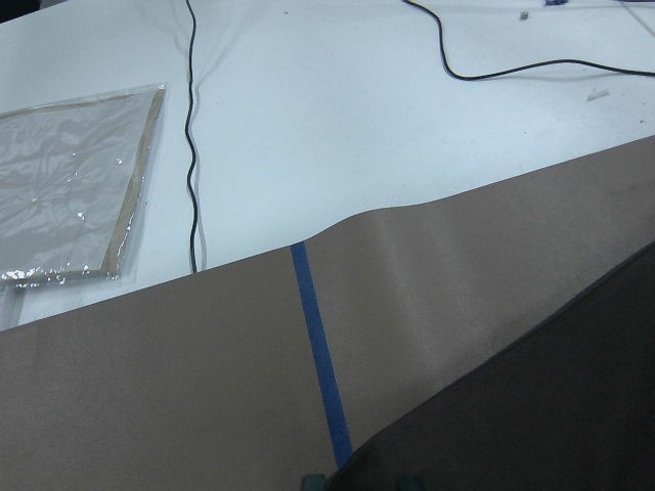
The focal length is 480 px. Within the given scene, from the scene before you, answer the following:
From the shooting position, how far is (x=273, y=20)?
65.6 centimetres

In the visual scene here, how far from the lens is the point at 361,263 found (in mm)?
310

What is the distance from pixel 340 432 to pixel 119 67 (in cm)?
62.2

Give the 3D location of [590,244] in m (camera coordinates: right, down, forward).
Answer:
(0.158, -0.002, 0.286)

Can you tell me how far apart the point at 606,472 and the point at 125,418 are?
0.855 ft

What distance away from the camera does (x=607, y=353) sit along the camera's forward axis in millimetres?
244

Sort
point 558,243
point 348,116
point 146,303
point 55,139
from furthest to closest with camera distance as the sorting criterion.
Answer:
point 55,139
point 348,116
point 146,303
point 558,243

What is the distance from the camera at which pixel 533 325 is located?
268 millimetres

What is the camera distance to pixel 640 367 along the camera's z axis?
0.780 ft

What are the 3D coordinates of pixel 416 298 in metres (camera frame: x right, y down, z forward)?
(0.054, 0.031, 0.291)

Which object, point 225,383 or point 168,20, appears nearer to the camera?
point 225,383

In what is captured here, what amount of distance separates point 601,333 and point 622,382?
26 millimetres

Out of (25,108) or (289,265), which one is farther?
(25,108)

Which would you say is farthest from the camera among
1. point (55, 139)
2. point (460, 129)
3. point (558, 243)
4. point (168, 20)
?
point (168, 20)

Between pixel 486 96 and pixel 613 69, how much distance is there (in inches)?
5.13

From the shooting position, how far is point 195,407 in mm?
283

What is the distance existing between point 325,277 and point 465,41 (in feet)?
1.31

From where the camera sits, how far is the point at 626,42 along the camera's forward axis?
51.2 cm

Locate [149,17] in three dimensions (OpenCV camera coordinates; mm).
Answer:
(-271, -351, 722)

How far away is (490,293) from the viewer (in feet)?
0.93

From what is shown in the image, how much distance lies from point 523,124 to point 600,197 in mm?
205

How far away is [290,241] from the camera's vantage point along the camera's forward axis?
0.46 m

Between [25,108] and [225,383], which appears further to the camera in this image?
[25,108]
